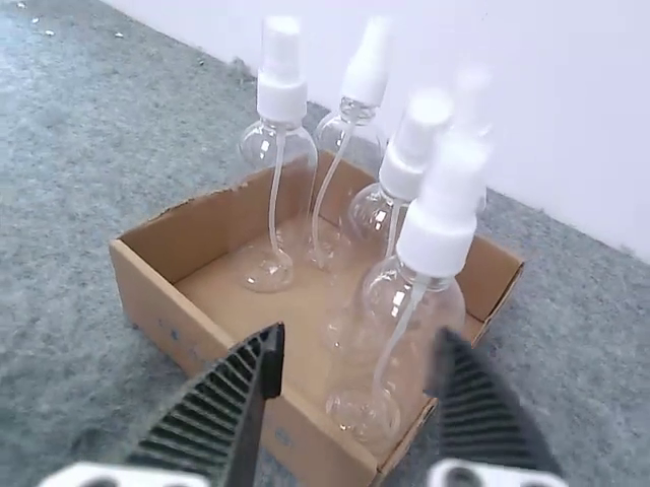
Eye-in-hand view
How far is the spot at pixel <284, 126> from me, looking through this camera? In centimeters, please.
The depth is 21.3 centimeters.
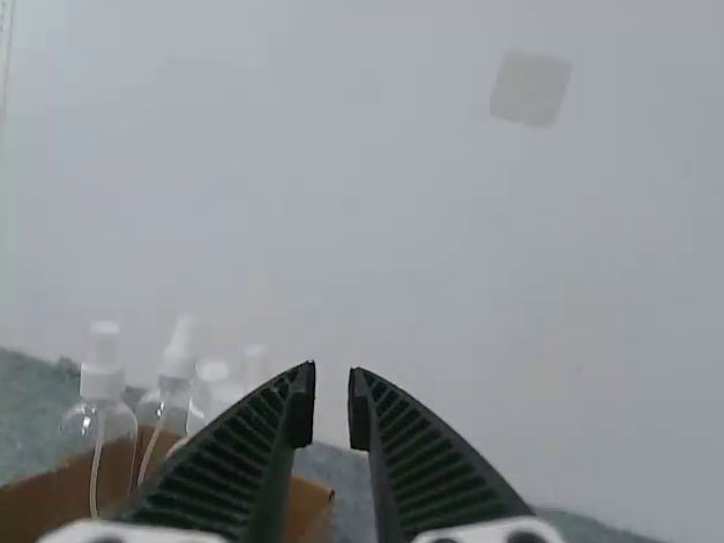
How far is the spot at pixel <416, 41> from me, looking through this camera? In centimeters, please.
The depth is 46.9 centimeters.
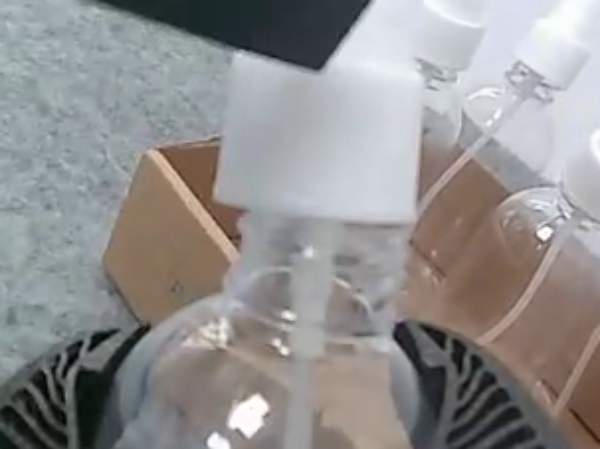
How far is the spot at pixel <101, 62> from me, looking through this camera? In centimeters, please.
The depth is 41.5 centimeters.
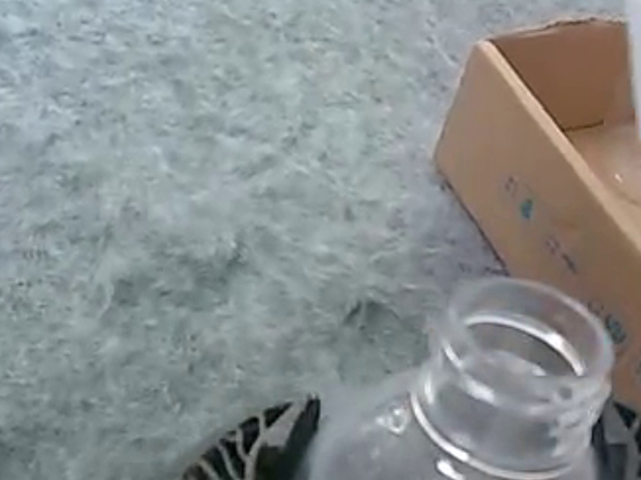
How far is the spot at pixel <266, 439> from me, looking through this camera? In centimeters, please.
The depth is 11.4 centimeters.
